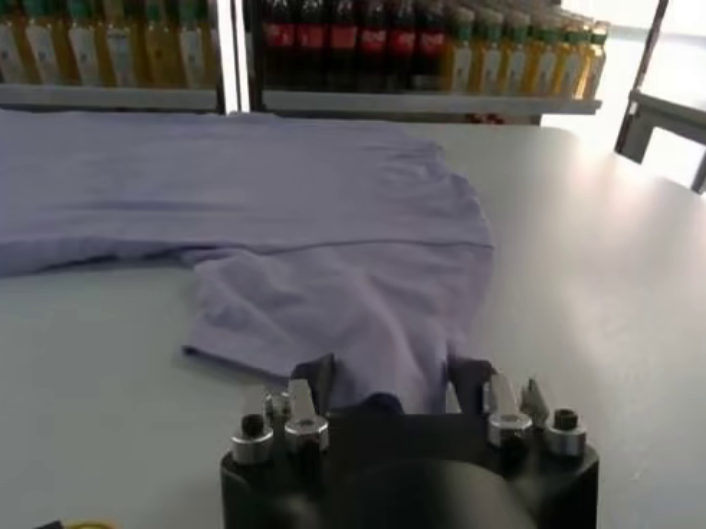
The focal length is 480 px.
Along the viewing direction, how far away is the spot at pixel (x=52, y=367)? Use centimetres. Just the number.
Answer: 23.0
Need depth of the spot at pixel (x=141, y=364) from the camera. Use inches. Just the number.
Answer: 9.2
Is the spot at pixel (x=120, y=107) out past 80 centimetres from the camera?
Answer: yes
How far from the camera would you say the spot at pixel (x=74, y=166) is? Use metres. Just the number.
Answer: 0.458
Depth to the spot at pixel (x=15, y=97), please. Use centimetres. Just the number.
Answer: 103.4
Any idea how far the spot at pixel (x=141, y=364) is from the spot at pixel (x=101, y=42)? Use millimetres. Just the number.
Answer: 1039
